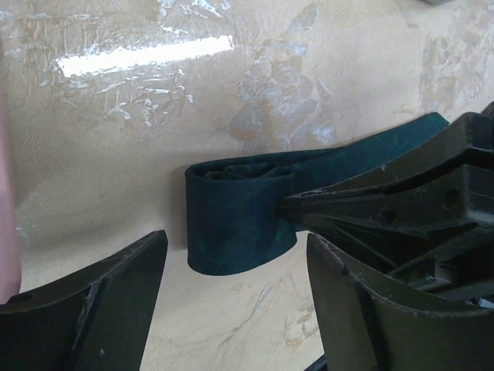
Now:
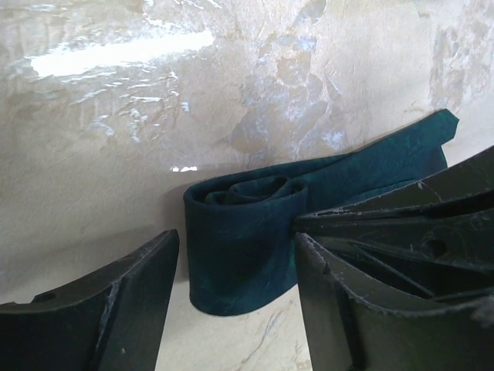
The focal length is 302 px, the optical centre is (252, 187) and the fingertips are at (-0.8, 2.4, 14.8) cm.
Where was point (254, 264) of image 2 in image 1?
[241, 232]
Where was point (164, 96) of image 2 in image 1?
[173, 89]
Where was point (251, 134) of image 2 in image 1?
[246, 124]
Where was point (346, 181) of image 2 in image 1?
[334, 172]
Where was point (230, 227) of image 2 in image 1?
[221, 197]
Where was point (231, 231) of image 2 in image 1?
[222, 201]
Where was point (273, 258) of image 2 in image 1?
[259, 229]
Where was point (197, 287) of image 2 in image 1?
[193, 249]
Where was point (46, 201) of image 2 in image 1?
[75, 169]
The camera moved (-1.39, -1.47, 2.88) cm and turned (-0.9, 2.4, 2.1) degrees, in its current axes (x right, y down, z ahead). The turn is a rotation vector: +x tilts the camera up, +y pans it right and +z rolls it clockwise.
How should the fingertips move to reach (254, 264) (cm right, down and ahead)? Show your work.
In image 1: (241, 232)
Lens distortion: small
Corrected for the turn = (241, 232) rotated by (0.9, -2.4, -2.1) degrees = (230, 228)
Disparity in y = 228 − 264 = -36 px
Pixels from centre = 228 − 187 = 41 px
Depth = (focal length × move down − pixels from centre × move ahead) ÷ disparity = (302 × (-1.47) − 41 × 2.88) ÷ (-36) = (-443.94 − 118.08) ÷ (-36) = -562.02 ÷ (-36) = 15.6 cm
Right of the camera = (x − centre x) × depth ÷ focal length = (254 − 252) × 15.6 ÷ 302 = 0.1 cm
Down from the camera = (y − centre y) × depth ÷ focal length = (264 − 187) × 15.6 ÷ 302 = 4.0 cm
Offset = (right, down, depth) − fingertips = (0.1, 4.0, 15.6) − (-0.8, 2.4, 14.8) = (0.9, 1.6, 0.8) cm
Between the fingers? maybe
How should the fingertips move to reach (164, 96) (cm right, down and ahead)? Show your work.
In image 1: (173, 89)
Lens distortion: small
Corrected for the turn = (173, 89) rotated by (0.9, -2.4, -2.1) degrees = (155, 86)
Disparity in y = 86 − 96 = -10 px
Pixels from centre = 86 − 187 = -101 px
Depth = (focal length × move down − pixels from centre × move ahead) ÷ disparity = (302 × (-1.47) − (-101) × 2.88) ÷ (-10) = (-443.94 − (-290.88)) ÷ (-10) = -153.06 ÷ (-10) = 15.3 cm
Right of the camera = (x − centre x) × depth ÷ focal length = (164 − 252) × 15.3 ÷ 302 = -4.5 cm
Down from the camera = (y − centre y) × depth ÷ focal length = (96 − 187) × 15.3 ÷ 302 = -4.6 cm
Offset = (right, down, depth) − fingertips = (-4.5, -4.6, 15.3) − (-0.8, 2.4, 14.8) = (-3.7, -7.0, 0.5) cm
Between the fingers? no
